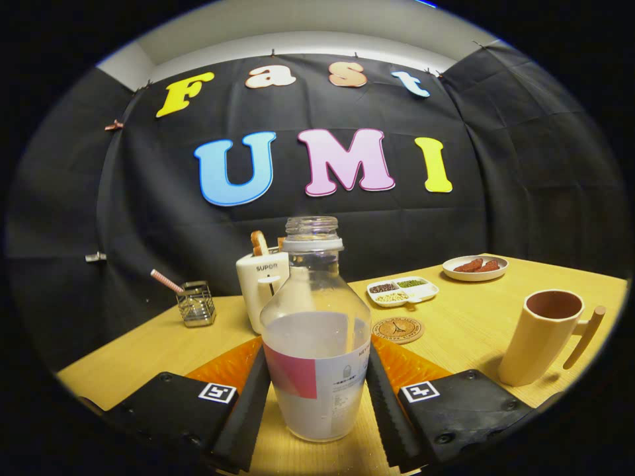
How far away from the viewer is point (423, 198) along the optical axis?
2.610ft

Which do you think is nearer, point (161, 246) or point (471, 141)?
point (161, 246)

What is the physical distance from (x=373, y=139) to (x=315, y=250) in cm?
82.4

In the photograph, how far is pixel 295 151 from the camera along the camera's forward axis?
708 millimetres

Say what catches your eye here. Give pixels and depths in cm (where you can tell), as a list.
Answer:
- wooden table [462, 330]: 25.9 cm
- wire holder [196, 304]
- tan cup [544, 337]
- round coaster [397, 328]: 31.9 cm
- clear glass bottle [316, 344]
- white container [260, 284]: 33.3 cm

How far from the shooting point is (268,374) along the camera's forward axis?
0.105 m

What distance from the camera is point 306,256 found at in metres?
0.105

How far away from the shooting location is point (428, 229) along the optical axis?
799 mm

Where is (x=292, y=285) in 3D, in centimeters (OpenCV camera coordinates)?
(-1.3, 2.8, 10.7)

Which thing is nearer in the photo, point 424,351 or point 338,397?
point 338,397

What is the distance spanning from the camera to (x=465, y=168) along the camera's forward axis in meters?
0.849

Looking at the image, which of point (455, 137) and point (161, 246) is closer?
point (161, 246)

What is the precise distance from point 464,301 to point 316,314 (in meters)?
0.416

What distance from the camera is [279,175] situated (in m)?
0.700

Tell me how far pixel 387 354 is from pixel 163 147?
38.37 inches

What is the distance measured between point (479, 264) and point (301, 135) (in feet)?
2.534

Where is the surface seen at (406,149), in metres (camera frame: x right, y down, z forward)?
(0.368, -0.429, 0.785)

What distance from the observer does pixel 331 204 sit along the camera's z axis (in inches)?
28.70
